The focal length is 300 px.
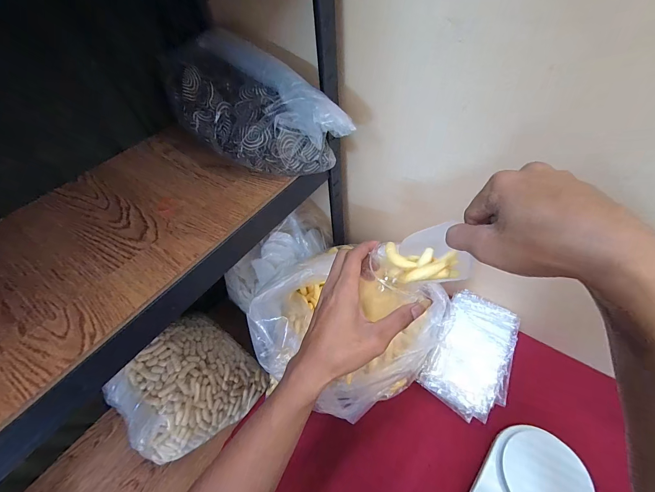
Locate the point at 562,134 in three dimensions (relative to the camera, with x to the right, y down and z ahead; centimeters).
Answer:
(32.7, -15.6, 41.2)

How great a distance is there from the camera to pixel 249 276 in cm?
66.5

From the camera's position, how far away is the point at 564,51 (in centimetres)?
37.1

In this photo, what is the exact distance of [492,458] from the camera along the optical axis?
440 millimetres

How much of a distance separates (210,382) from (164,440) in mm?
118

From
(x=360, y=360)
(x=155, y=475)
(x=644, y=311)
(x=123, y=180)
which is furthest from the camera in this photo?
(x=155, y=475)

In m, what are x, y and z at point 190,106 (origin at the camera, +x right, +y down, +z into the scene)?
(-0.207, -0.211, 0.447)

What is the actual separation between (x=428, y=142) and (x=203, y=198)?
36.5cm

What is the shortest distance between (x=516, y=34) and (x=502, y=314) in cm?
43.2

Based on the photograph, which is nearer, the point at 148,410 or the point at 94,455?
the point at 148,410

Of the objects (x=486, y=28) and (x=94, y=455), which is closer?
(x=486, y=28)

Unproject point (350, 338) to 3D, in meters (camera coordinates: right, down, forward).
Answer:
(0.021, 0.085, 0.272)

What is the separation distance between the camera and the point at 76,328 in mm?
306

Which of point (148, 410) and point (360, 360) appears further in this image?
point (148, 410)

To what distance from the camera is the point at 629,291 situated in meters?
0.15

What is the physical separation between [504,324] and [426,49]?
0.46 m

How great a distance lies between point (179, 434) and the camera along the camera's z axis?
0.54 meters

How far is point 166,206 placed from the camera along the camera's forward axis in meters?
0.43

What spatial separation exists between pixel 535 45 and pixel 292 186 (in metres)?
0.37

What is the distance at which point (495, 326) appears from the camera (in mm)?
524

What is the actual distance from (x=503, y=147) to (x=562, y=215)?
0.34 m

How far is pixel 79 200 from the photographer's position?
0.43 metres

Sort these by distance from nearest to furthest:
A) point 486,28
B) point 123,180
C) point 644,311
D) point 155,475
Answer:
point 644,311, point 486,28, point 123,180, point 155,475
